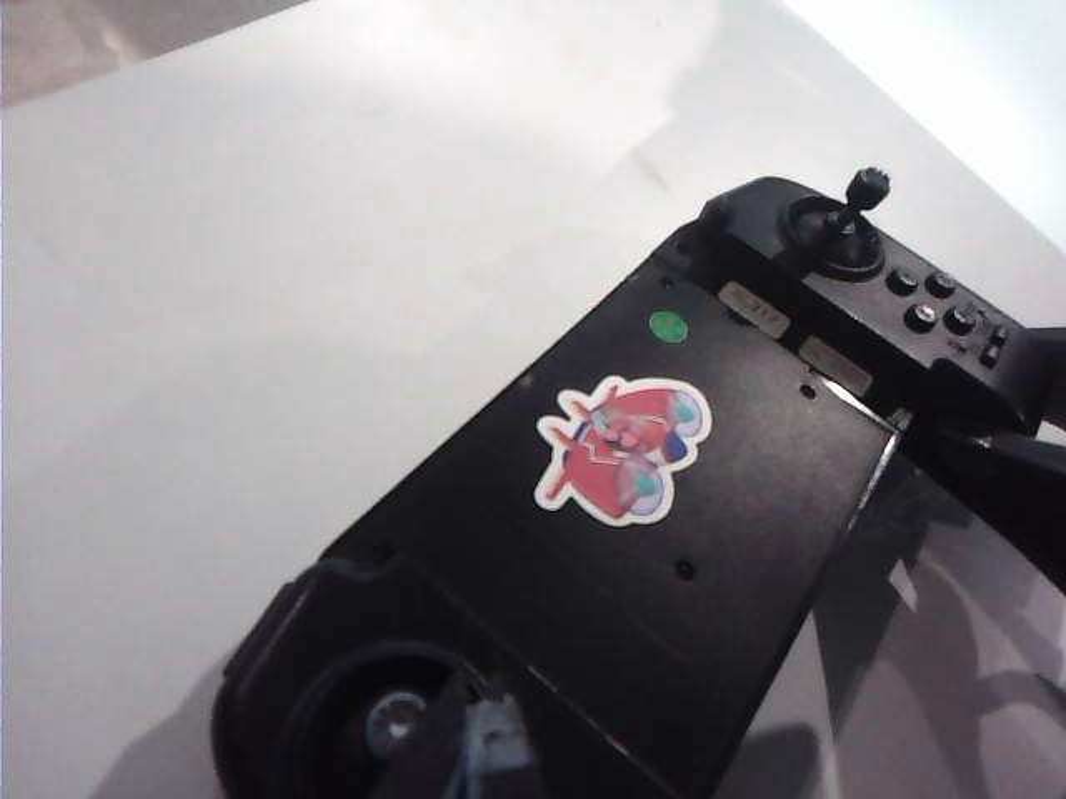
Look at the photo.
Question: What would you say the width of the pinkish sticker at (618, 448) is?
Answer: around 3.6 centimetres

